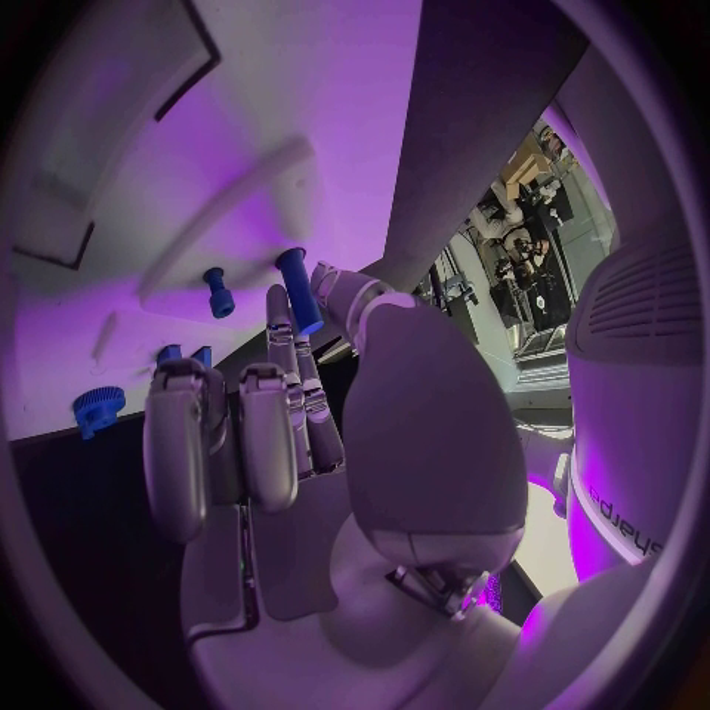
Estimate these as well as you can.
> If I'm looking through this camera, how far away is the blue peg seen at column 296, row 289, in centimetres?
The depth is 11.8 centimetres.
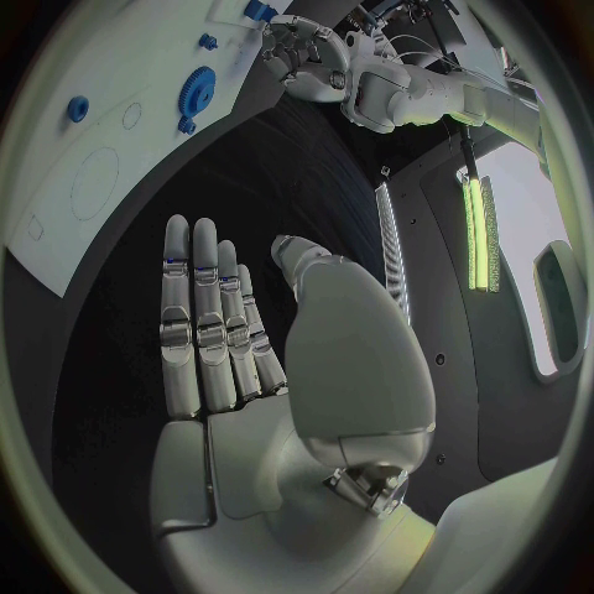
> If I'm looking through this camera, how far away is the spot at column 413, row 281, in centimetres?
The depth is 164.8 centimetres.
